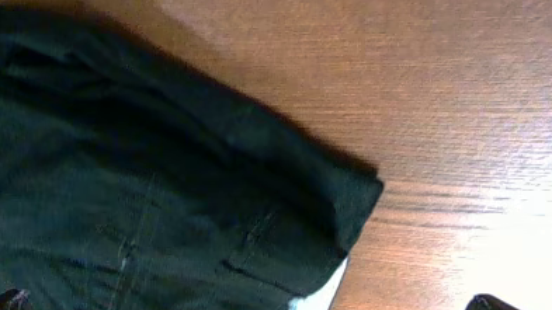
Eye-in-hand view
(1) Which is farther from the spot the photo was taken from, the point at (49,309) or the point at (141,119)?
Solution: the point at (49,309)
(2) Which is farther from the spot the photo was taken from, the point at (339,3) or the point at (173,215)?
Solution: the point at (173,215)
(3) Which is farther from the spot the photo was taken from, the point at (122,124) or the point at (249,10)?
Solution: the point at (122,124)
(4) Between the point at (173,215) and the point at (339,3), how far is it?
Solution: 15.7 centimetres
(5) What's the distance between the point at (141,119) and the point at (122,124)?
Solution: 1.2 centimetres
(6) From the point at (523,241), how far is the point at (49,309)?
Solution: 33.5 centimetres
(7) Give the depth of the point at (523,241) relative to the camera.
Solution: 25.9 centimetres
